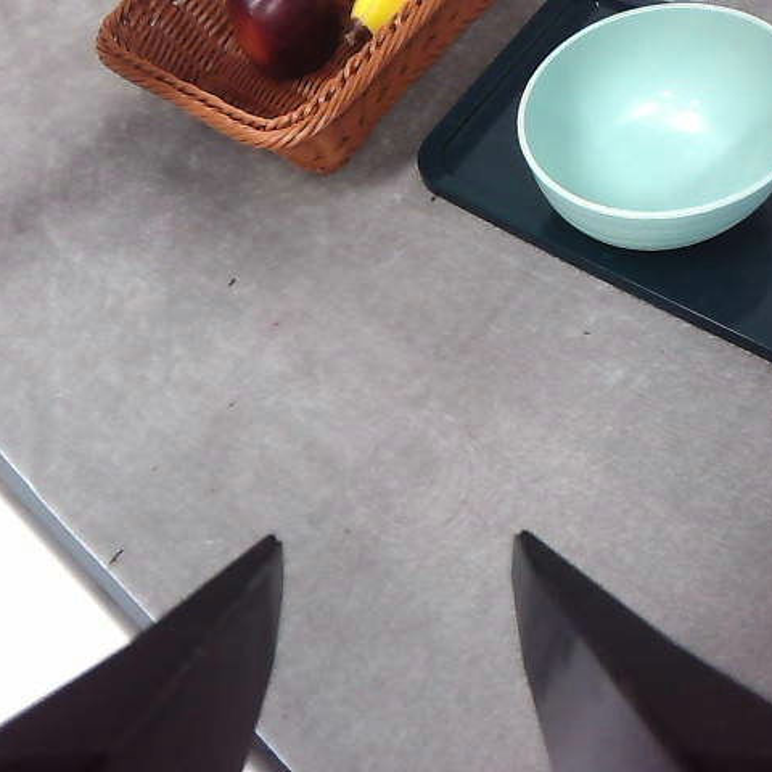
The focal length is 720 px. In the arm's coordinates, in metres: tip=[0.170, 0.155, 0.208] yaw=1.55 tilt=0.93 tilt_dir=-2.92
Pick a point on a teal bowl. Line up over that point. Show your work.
Teal bowl: at (668, 116)
Where the gripper would land: (541, 694)
Error right in the picture ~ 0.091 m
Error up in the picture ~ 0.263 m
Picture right, in the arm's axes = (cos(yaw), sin(yaw)) = (cos(1.55), sin(1.55)) = (0.021, 1.000)
Picture up, in the arm's axes = (-sin(yaw), cos(yaw)) = (-1.000, 0.021)
Move = error right * picture right + error up * picture up = 0.091 * (0.021, 1.000) + 0.263 * (-1.000, 0.021) = (-0.261, 0.097) m
New position = tip + move = (0.170, 0.155) + (-0.261, 0.097) = (-0.091, 0.252) m
Distance to move = sqrt((-0.261)**2 + 0.097**2) = 0.278 m
Lined up already (within 0.02 m)? 0.278 >= 0.02, so no
